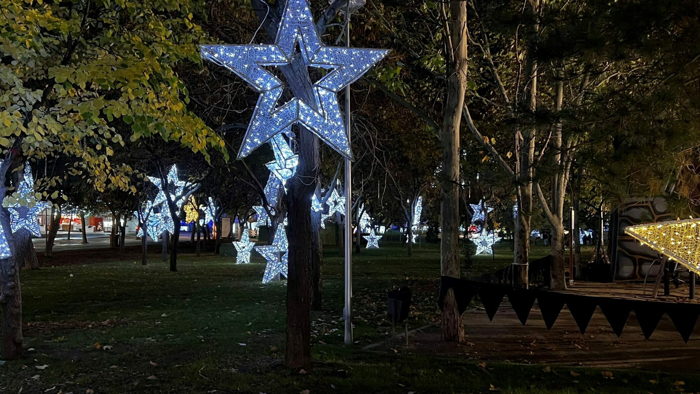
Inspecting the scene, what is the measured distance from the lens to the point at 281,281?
20640 millimetres

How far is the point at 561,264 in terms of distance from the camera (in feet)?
57.1

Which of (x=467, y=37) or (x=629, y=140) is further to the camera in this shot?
(x=467, y=37)

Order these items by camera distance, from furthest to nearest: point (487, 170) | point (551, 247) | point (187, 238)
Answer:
point (187, 238), point (487, 170), point (551, 247)

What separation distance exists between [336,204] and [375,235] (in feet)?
60.4

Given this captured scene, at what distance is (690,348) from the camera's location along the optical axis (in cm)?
1004

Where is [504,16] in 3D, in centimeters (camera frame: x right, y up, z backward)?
(188, 219, -731)

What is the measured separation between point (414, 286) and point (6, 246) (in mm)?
13694

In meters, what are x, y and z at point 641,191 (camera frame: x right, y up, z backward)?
(3.49, 0.07, -7.24)

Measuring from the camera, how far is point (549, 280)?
68.2 feet

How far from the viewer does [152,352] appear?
9390 millimetres

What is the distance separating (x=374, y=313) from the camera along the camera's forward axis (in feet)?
46.3

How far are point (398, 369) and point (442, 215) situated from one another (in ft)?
10.0

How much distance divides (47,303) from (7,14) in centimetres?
993

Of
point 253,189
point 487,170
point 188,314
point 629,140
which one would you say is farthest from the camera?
point 253,189

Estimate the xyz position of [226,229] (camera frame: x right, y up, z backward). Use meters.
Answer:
(-15.70, -4.11, -76.28)

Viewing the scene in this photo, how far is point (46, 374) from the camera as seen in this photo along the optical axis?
26.3 feet

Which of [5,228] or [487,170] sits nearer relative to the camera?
[5,228]

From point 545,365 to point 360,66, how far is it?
5.17m

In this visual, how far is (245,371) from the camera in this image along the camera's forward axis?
8179mm

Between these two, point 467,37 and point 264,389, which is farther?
point 467,37

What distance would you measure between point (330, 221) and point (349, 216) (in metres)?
42.2

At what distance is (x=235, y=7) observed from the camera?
43.0 feet
